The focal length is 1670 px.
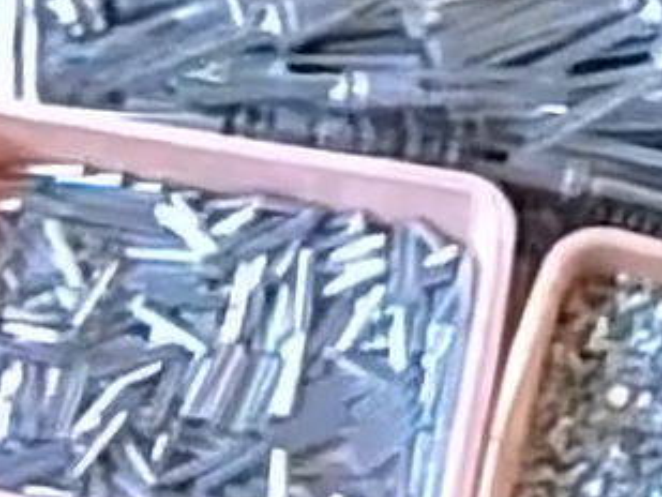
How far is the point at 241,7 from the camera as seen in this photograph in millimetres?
595

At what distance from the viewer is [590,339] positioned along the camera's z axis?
53.4 centimetres

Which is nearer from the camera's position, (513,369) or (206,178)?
(513,369)

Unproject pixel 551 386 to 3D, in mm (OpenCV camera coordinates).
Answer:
(70, 44, 528)

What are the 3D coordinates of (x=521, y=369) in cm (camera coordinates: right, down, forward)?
(5.9, 3.7, 51.4)

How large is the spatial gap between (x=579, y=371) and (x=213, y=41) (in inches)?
6.94

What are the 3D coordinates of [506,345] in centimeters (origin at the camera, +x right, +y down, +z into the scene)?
(5.4, 3.0, 51.6)

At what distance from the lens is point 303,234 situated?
0.559 metres

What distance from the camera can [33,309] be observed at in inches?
21.62

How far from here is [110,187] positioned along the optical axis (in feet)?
1.860

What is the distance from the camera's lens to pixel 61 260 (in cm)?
55.5

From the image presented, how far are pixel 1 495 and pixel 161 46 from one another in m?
0.173

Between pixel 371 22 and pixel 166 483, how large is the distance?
0.580 feet

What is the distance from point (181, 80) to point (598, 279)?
6.36 inches

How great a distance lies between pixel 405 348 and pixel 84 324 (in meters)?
0.106

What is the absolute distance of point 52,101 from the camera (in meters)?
0.592

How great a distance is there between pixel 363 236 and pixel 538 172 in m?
0.064

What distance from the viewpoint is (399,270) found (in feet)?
1.827

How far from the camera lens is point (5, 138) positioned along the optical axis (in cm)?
56.2
